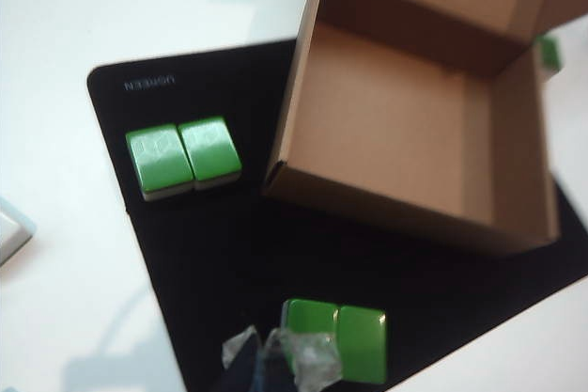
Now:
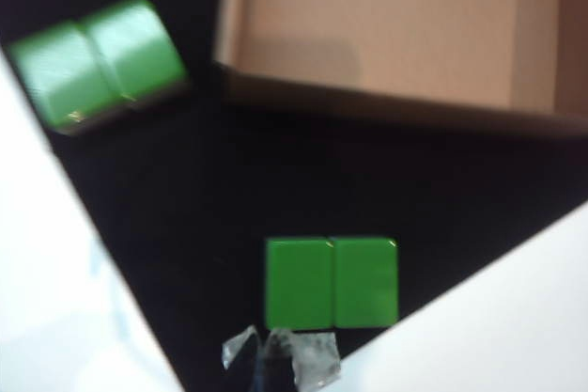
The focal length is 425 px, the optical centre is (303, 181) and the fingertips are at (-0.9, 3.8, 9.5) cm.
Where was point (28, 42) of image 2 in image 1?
[137, 132]
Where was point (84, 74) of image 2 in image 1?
[172, 158]
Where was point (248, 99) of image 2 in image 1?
[282, 192]
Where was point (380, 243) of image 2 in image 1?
[375, 312]
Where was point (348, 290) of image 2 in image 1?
[348, 348]
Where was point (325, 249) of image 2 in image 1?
[331, 311]
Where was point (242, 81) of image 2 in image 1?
[289, 173]
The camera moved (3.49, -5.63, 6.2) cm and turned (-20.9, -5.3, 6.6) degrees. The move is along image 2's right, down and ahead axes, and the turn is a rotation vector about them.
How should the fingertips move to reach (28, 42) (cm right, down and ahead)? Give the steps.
In image 1: (137, 132)
Lens distortion: small
With the camera's turn undone = (137, 132) rotated by (20.9, 5.3, -6.6) degrees = (152, -15)
Shift in x = 152 - 28 = 124 px
Pixels from centre = 152 - 303 = -151 px
Depth = (focal length * move right - pixels from centre * move ahead) / shift = (425 * 3.49 - (-151) * 6.2) / 124 = (1483.25 - (-936.2)) / 124 = 2419.45 / 124 = 19.5 cm
Right of the camera = (x - centre x) * depth / focal length = (28 - 303) * 19.5 / 425 = -12.6 cm
Down from the camera = (y - centre y) * depth / focal length = (42 - 181) * 19.5 / 425 = -6.4 cm
Offset = (right, down, depth) - fingertips = (-12.6, -6.4, 19.5) - (-0.9, 3.8, 9.5) = (-11.7, -10.2, 10.0) cm
If I closed now, would that point be between the fingertips? no
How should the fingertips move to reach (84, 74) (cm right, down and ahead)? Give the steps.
In image 1: (172, 158)
Lens distortion: small
With the camera's turn undone = (172, 158) rotated by (20.9, 5.3, -6.6) degrees = (194, 10)
Shift in x = 194 - 84 = 110 px
Pixels from centre = 194 - 303 = -109 px
Depth = (focal length * move right - pixels from centre * move ahead) / shift = (425 * 3.49 - (-109) * 6.2) / 110 = (1483.25 - (-675.8)) / 110 = 2159.05 / 110 = 19.6 cm
Right of the camera = (x - centre x) * depth / focal length = (84 - 303) * 19.6 / 425 = -10.1 cm
Down from the camera = (y - centre y) * depth / focal length = (74 - 181) * 19.6 / 425 = -4.9 cm
Offset = (right, down, depth) - fingertips = (-10.1, -4.9, 19.6) - (-0.9, 3.8, 9.5) = (-9.2, -8.7, 10.1) cm
If I closed now, would that point be between the fingertips? no
